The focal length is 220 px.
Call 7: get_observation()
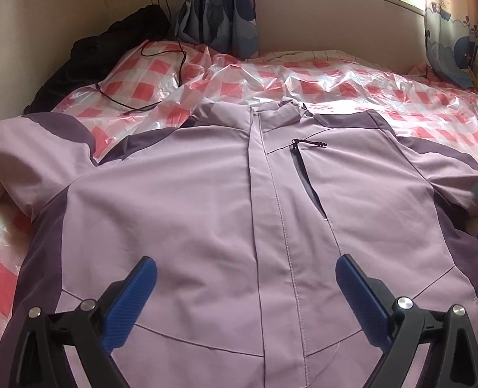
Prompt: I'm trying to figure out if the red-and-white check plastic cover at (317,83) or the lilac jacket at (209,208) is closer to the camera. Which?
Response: The lilac jacket.

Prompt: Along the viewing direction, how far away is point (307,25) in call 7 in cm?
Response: Approximately 76.6 cm.

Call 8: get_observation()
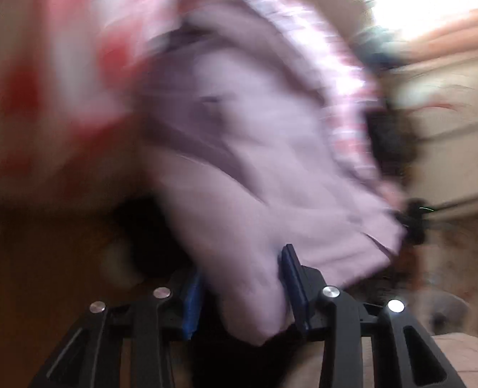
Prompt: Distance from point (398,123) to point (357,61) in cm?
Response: Approximately 53.4 cm.

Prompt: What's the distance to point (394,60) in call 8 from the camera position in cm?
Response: Approximately 115.6 cm.

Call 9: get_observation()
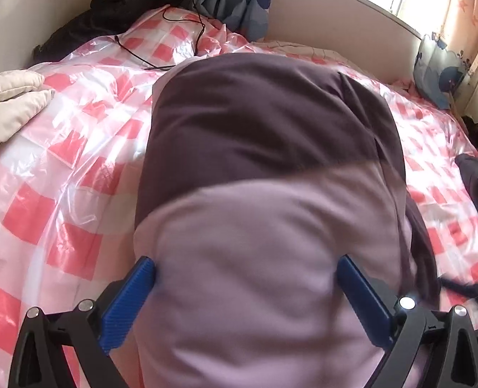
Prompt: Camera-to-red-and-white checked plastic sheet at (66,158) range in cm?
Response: Approximately 23.1 cm.

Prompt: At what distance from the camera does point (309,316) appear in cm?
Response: Approximately 9.6 cm.

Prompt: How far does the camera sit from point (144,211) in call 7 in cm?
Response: Approximately 23.6 cm.

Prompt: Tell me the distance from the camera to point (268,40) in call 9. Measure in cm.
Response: Approximately 91.0 cm.

